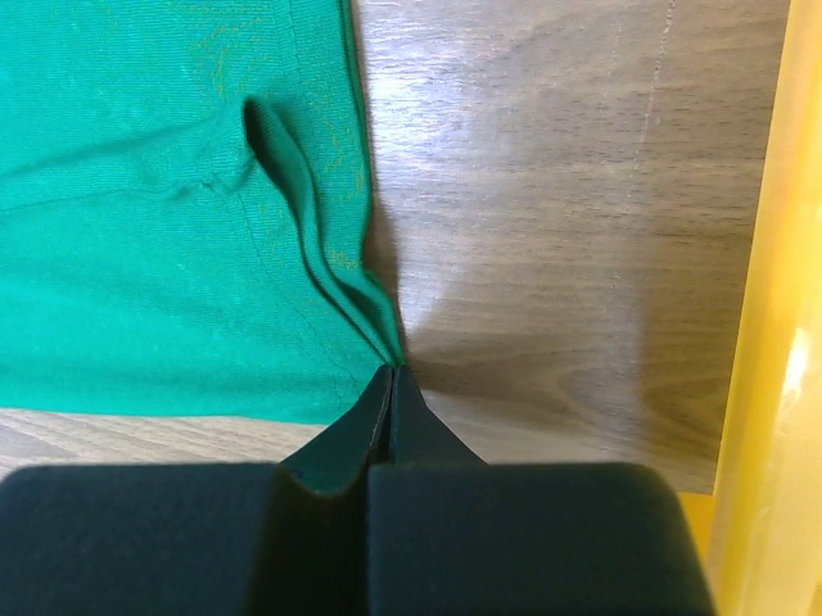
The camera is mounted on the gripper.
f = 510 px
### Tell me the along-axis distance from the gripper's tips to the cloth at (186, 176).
~4.5 cm

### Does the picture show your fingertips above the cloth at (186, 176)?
no

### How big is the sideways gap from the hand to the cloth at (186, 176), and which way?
left 6.1 cm

